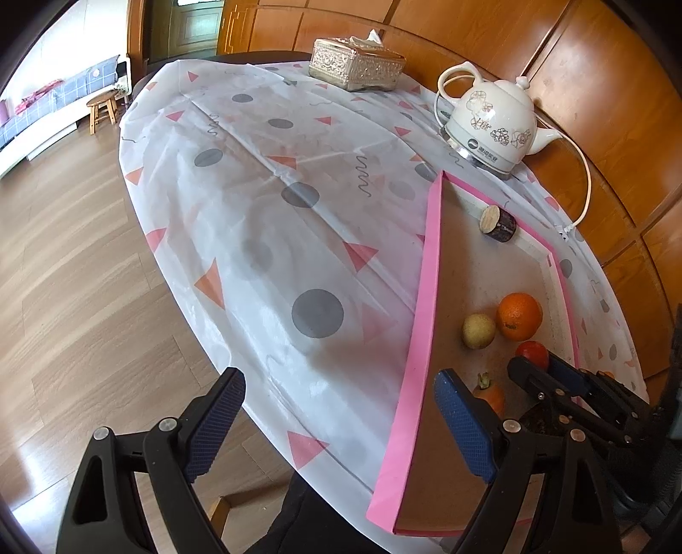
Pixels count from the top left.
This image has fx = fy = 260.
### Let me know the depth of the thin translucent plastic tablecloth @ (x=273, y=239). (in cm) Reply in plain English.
The thin translucent plastic tablecloth @ (x=273, y=239) appears at a camera distance of 17.1 centimeters.

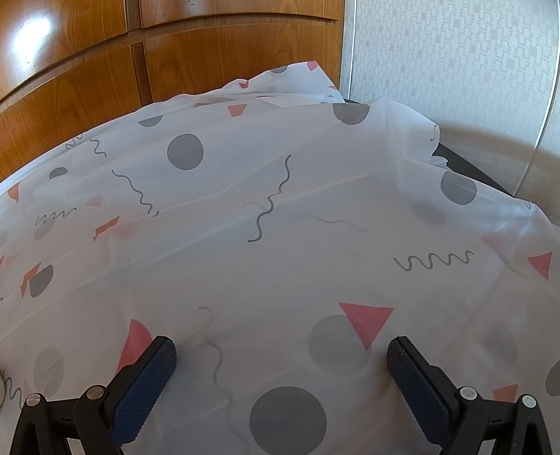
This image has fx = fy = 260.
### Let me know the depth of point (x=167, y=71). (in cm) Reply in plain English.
Point (x=167, y=71) appears at a camera distance of 32.7 centimeters.

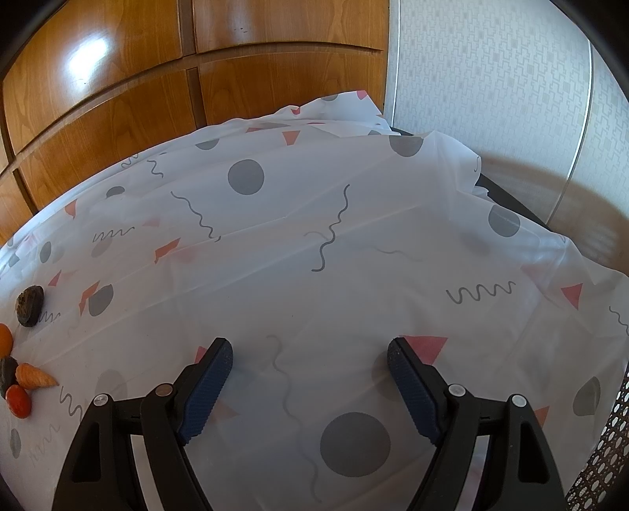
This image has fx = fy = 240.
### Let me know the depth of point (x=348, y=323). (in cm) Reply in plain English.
Point (x=348, y=323) appears at a camera distance of 12.6 centimeters.

